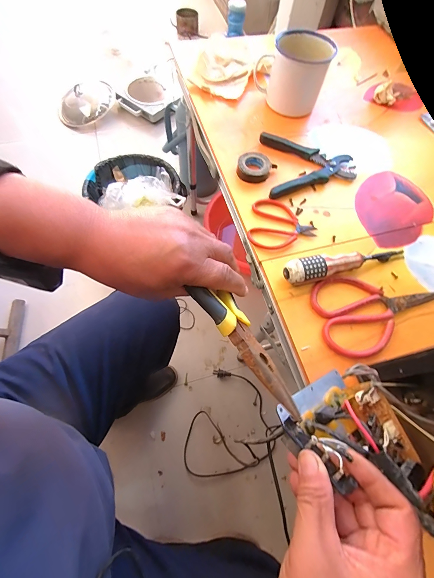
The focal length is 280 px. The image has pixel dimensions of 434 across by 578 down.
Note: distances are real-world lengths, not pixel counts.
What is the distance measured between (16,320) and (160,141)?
97.8 cm

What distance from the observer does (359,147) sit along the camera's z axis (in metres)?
0.51

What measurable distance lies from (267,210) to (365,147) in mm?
252

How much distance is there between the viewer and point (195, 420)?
0.78 metres

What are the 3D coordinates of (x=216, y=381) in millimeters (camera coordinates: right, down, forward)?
(-3, 278, 829)

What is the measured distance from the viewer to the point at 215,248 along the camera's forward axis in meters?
0.25

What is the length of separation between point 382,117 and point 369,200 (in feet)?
0.77

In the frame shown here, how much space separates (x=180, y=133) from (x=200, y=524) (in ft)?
3.59

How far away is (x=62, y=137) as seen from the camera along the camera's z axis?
1.27 m

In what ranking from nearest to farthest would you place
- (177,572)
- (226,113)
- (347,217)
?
(177,572) < (347,217) < (226,113)

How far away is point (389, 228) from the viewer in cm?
43.0

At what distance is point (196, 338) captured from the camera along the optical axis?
2.935 feet

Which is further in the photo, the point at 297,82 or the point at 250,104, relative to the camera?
the point at 250,104

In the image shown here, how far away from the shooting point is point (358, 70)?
0.60 metres

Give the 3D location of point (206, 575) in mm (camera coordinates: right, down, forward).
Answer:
(-13, 363, 349)

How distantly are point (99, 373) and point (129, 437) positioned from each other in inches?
17.18

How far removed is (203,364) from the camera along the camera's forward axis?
85.9 cm

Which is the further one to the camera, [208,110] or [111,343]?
[208,110]

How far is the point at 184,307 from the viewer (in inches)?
36.37

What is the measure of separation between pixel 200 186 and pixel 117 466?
0.94 meters

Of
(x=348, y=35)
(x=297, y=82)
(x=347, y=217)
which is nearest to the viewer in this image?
(x=347, y=217)

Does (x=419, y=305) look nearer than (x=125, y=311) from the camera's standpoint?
Yes

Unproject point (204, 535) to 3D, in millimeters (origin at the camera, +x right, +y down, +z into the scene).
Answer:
(-31, 604, 678)
